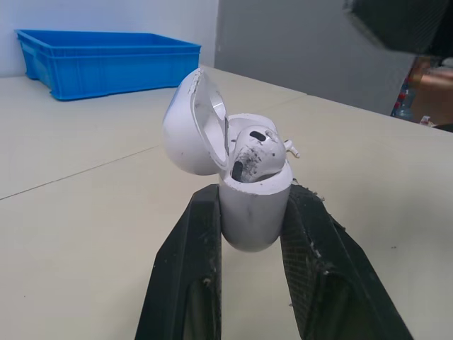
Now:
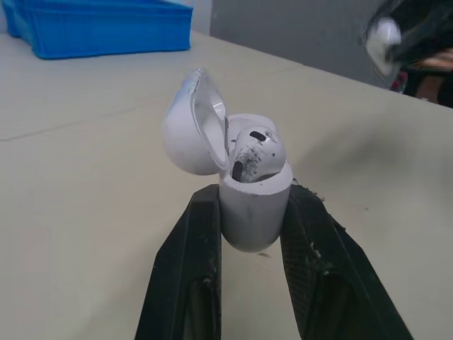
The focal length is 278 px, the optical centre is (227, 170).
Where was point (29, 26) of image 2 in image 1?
[48, 71]
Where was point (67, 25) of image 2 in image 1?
[83, 68]
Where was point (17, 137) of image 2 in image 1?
[40, 182]
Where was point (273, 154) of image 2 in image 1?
moved
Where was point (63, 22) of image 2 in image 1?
[80, 66]
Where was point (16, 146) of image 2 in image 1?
[40, 191]
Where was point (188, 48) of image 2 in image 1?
hidden
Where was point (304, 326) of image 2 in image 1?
on the gripper
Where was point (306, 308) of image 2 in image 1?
on the gripper
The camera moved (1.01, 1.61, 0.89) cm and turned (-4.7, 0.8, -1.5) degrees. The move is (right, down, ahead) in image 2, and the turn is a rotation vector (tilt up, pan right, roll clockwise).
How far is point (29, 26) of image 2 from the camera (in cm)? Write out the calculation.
In image 1: (48, 71)
Lens distortion: too large to triangulate
Depth by eye ~ 41.3 cm
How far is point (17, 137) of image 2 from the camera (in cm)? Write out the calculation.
In image 1: (40, 182)
Lens distortion: too large to triangulate
Depth by eye ~ 25.1 cm
